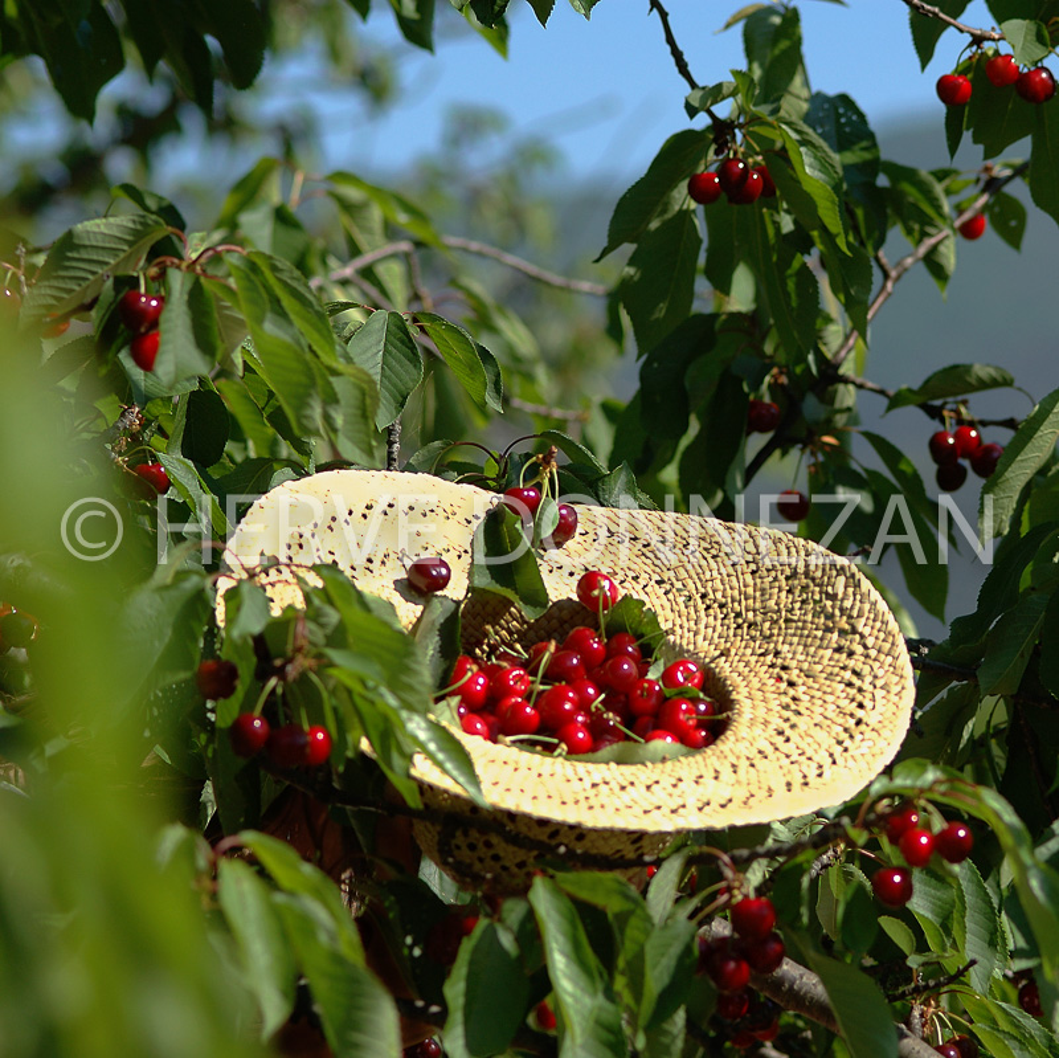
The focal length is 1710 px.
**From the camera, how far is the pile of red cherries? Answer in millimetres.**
In camera coordinates, the pile of red cherries has a depth of 1034 millimetres.

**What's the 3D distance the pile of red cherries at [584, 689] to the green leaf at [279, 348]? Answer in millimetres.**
The actual distance between the pile of red cherries at [584, 689] and the green leaf at [279, 348] is close to 297 millimetres.

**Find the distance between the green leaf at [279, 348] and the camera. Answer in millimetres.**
The estimated depth of the green leaf at [279, 348] from the camera is 872 millimetres.

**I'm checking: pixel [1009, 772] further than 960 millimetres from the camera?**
Yes

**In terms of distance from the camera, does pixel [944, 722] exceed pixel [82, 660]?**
Yes

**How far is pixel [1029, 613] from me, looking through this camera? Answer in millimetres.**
Relative to the camera, pixel [1029, 613] sits at a depth of 1140 millimetres.

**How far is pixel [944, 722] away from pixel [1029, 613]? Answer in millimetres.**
A string stretched from pixel [944, 722] to pixel [1029, 613] would measure 136 millimetres.

